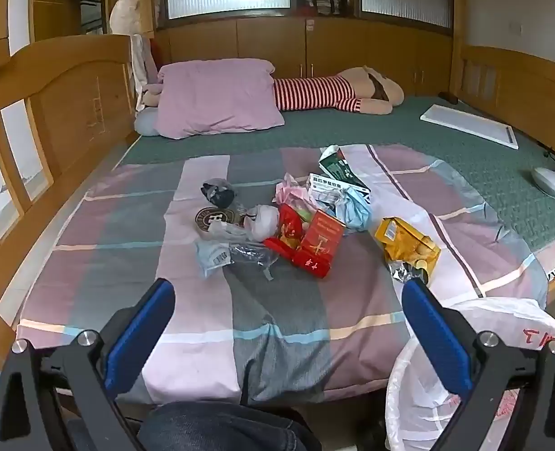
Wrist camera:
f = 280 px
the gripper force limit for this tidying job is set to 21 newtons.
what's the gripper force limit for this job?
21 newtons

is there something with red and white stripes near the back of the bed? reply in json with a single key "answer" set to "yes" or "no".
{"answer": "yes"}

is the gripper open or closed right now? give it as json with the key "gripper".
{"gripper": "open"}

In this image, is the surface at (347, 228) over 700mm away from the camera? True or false?
False.

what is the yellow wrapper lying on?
it's lying on the striped blanket on the bed.

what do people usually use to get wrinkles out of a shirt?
a clothes iron

How far is the black wad at (217, 191) from where the picture was taken? In millimeters, please. Digits only.
565

